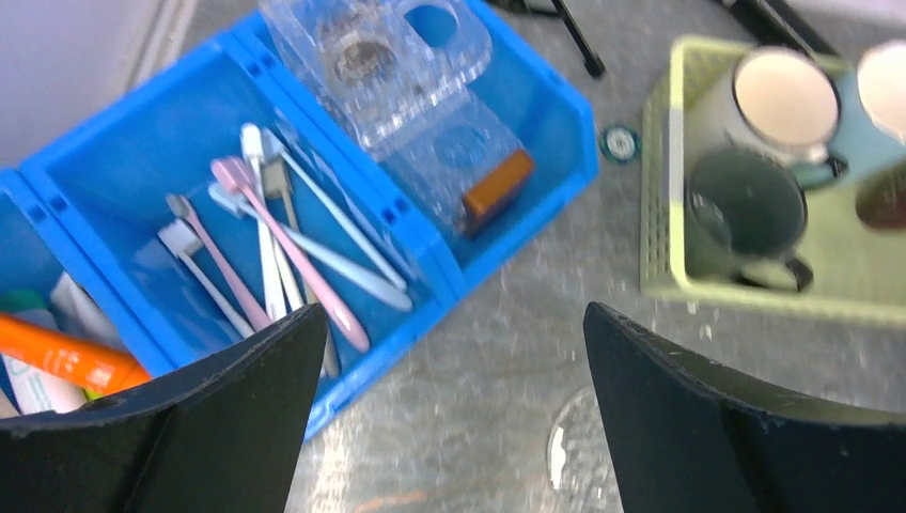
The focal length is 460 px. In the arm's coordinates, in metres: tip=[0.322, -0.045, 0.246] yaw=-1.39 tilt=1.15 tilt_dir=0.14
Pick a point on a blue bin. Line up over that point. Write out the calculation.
Blue bin: at (520, 88)
Where the gripper would land: (432, 358)
Gap right in the image ≈ 0.061 m
Gap up in the image ≈ 0.191 m
Image right, in the arm's axes = (cos(yaw), sin(yaw)) = (cos(-1.39), sin(-1.39)) = (0.180, -0.984)
Image up, in the arm's axes = (-sin(yaw), cos(yaw)) = (0.984, 0.180)
Move = gap right × image right + gap up × image up = 0.061 × (0.180, -0.984) + 0.191 × (0.984, 0.180) = (0.199, -0.026) m
Target = tip + move = (0.322, -0.045) + (0.199, -0.026) = (0.521, -0.071) m
Length of the move = √(0.199² + (-0.026)²) = 0.201 m
Lined up already (within 0.02 m)? 0.201 ≥ 0.02, so no
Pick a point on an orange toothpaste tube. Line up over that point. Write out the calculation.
Orange toothpaste tube: at (95, 368)
Where the gripper would land: (432, 358)
Gap right in the image ≈ -0.218 m
Gap up in the image ≈ -0.010 m
Image right, in the arm's axes = (cos(yaw), sin(yaw)) = (cos(-1.39), sin(-1.39)) = (0.180, -0.984)
Image up, in the arm's axes = (-sin(yaw), cos(yaw)) = (0.984, 0.180)
Move = gap right × image right + gap up × image up = -0.218 × (0.180, -0.984) + (-0.010) × (0.984, 0.180) = (-0.049, 0.213) m
Target = tip + move = (0.322, -0.045) + (-0.049, 0.213) = (0.273, 0.168) m
Length of the move = √((-0.049)² + 0.213²) = 0.219 m
Lined up already (within 0.02 m)? 0.219 ≥ 0.02, so no
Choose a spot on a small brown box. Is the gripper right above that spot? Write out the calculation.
Small brown box: at (488, 197)
Where the gripper would land: (432, 358)
Gap right in the image ≈ 0.037 m
Gap up in the image ≈ 0.107 m
Image right, in the arm's axes = (cos(yaw), sin(yaw)) = (cos(-1.39), sin(-1.39)) = (0.180, -0.984)
Image up, in the arm's axes = (-sin(yaw), cos(yaw)) = (0.984, 0.180)
Move = gap right × image right + gap up × image up = 0.037 × (0.180, -0.984) + 0.107 × (0.984, 0.180) = (0.112, -0.017) m
Target = tip + move = (0.322, -0.045) + (0.112, -0.017) = (0.434, -0.062) m
Length of the move = √(0.112² + (-0.017)²) = 0.113 m
Lined up (within 0.02 m)? 0.113 ≥ 0.02, so no
